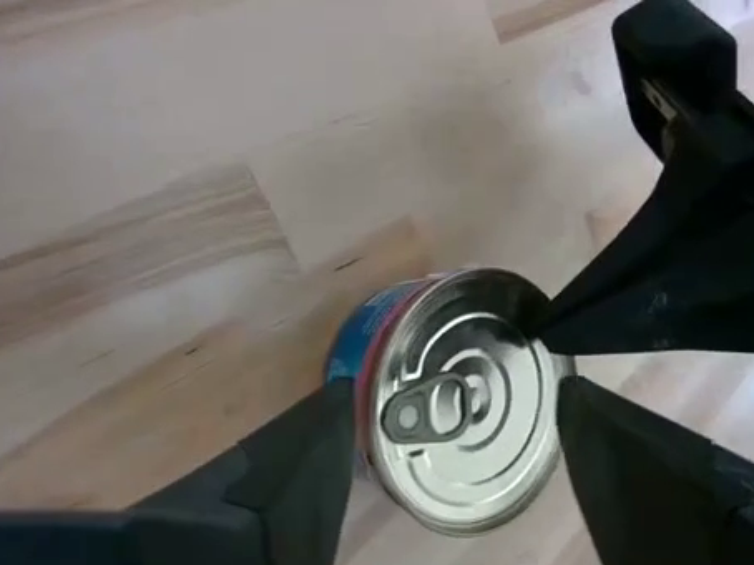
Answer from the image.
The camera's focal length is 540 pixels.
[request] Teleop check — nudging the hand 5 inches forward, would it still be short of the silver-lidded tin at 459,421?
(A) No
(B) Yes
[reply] (A)
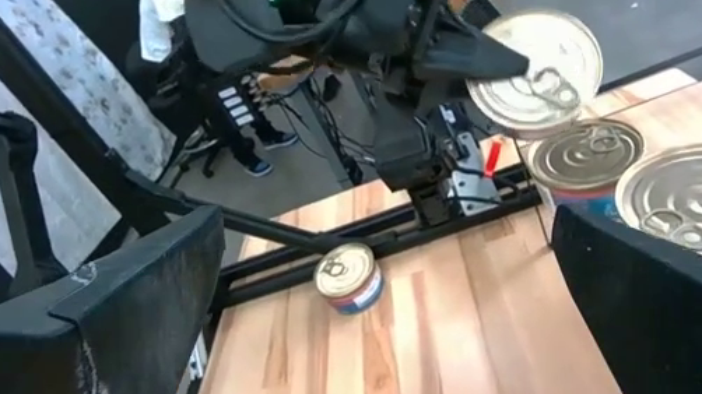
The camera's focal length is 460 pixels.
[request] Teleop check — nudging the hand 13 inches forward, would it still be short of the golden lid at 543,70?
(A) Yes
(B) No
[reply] (B)
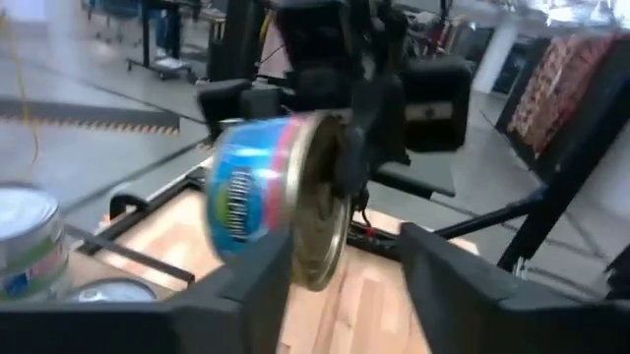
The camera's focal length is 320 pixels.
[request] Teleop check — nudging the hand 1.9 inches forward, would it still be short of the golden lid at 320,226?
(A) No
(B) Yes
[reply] (A)
